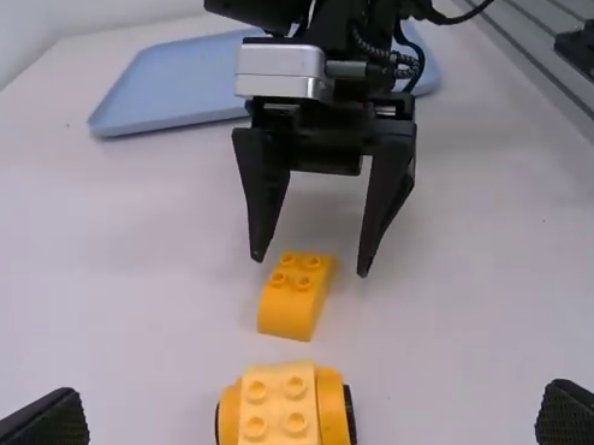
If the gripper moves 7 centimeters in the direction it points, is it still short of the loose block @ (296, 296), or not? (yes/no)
yes
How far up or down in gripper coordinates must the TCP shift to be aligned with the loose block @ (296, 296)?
down: 7.1 centimeters
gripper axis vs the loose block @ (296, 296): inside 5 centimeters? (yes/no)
no
